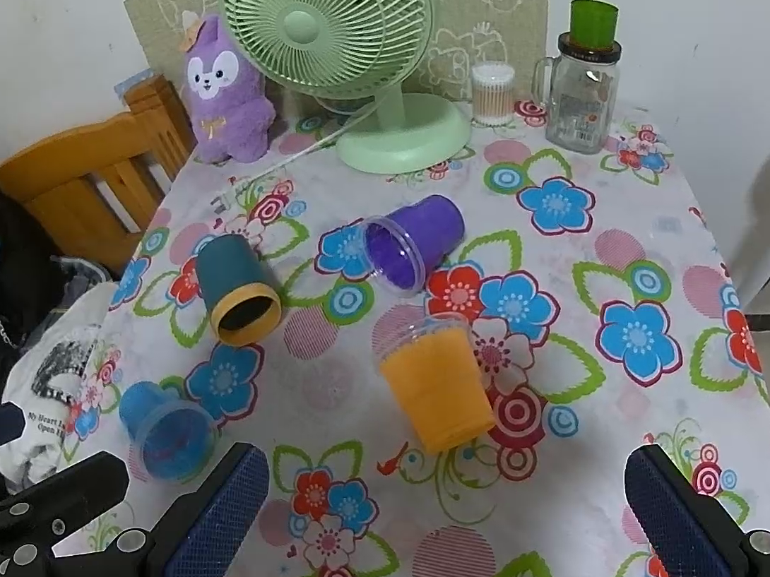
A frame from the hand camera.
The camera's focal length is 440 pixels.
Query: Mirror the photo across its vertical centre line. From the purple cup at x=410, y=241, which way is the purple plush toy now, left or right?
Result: right
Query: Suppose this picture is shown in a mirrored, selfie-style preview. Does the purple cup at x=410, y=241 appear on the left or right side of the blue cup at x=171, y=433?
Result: left
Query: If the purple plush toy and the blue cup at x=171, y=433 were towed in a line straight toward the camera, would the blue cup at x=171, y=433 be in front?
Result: yes
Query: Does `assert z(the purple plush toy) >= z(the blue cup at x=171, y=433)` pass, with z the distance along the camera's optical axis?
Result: yes
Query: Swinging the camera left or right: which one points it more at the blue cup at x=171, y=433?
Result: left
